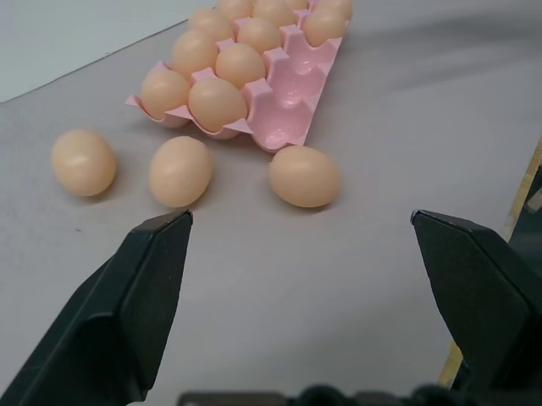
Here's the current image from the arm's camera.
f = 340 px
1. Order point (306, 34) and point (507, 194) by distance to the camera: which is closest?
Point (507, 194)
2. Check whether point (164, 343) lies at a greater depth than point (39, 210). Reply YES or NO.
NO
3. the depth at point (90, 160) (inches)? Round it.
8 inches
